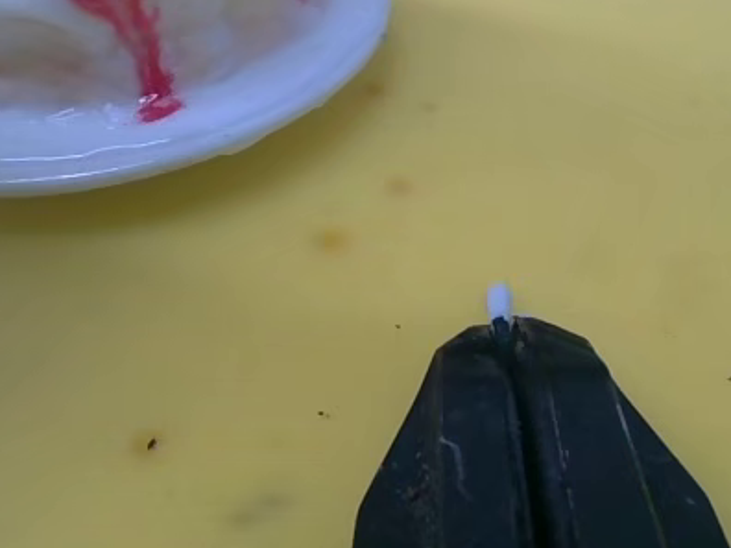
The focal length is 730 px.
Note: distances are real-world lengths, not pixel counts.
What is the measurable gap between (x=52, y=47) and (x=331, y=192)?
5.3 centimetres

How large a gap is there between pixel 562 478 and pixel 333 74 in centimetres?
9.8

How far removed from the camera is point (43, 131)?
132 millimetres

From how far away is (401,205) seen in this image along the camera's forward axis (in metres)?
0.13

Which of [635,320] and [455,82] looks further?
[455,82]

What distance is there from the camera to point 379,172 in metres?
0.14

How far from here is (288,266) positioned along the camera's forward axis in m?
0.12

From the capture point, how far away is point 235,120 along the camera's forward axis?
0.13 meters

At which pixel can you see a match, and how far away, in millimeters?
[499,303], 111 millimeters

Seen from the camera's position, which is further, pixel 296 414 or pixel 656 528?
pixel 296 414

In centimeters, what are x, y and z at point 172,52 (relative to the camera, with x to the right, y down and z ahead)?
(-3.4, -3.9, 13.2)

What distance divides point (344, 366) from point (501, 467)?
4.2 cm

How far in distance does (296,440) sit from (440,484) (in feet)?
0.12

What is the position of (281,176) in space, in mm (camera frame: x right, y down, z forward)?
(-16, -18, 139)

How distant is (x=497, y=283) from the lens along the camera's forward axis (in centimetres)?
11.4

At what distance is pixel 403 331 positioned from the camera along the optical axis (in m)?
0.11

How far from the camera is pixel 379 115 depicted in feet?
0.50

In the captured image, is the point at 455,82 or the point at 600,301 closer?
the point at 600,301
